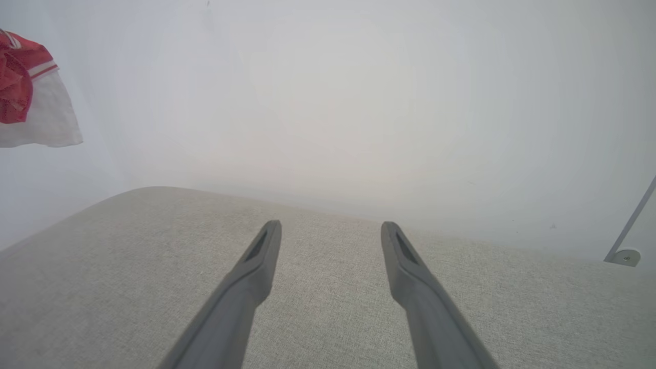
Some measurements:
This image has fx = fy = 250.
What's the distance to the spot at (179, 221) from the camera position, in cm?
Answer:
40.2 cm.
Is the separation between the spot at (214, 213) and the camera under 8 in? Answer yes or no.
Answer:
No.
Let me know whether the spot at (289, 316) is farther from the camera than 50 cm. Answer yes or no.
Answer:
No.
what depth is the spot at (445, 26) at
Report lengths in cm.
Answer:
37.4 cm.
